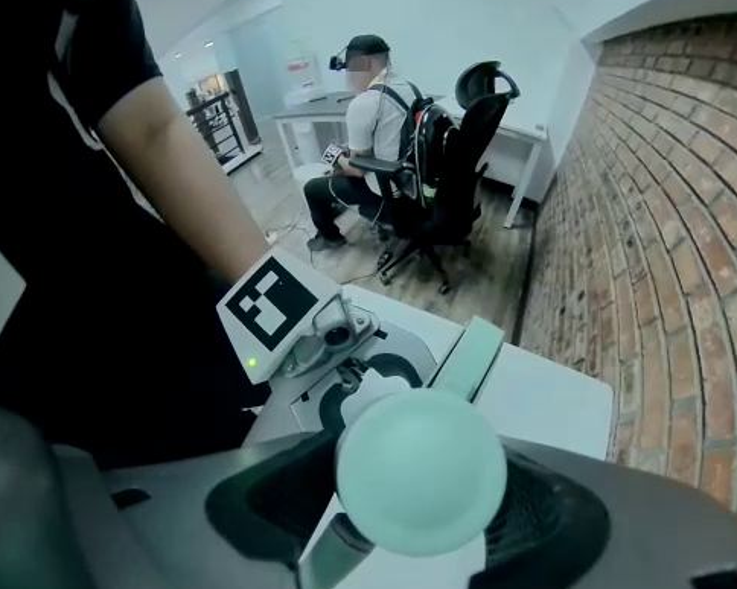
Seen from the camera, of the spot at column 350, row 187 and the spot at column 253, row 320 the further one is the spot at column 350, row 187.
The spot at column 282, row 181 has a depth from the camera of 2.43 meters.
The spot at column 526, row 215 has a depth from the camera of 1.67 meters.
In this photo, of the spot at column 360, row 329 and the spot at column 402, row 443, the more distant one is the spot at column 360, row 329.
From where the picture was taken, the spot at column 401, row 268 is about 1.47 meters away.
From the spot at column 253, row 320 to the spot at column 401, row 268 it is 1.36 meters.
